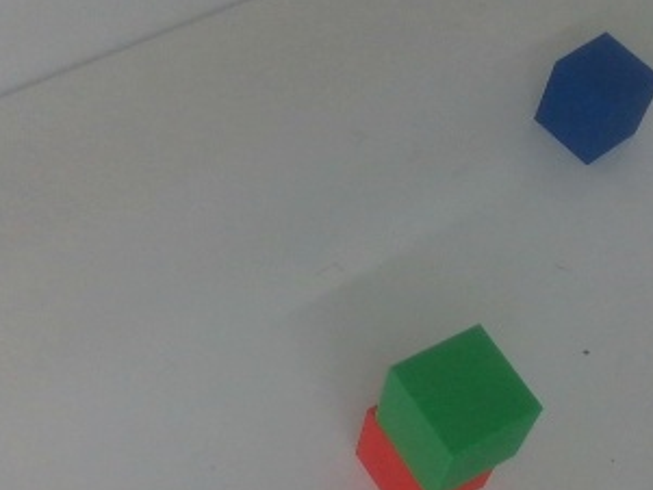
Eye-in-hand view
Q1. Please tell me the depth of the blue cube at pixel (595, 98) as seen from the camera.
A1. The camera is separated from the blue cube at pixel (595, 98) by 62.0 centimetres.

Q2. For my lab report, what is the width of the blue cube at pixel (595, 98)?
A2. A grasp on the blue cube at pixel (595, 98) requires a jaw opening of about 6.9 centimetres.

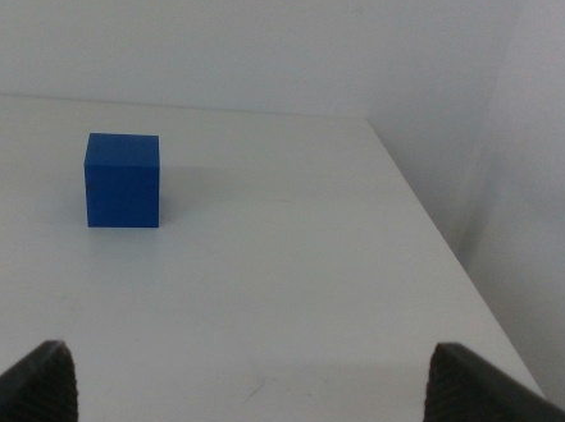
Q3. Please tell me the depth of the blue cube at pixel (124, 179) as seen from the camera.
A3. The camera is separated from the blue cube at pixel (124, 179) by 40.8 centimetres.

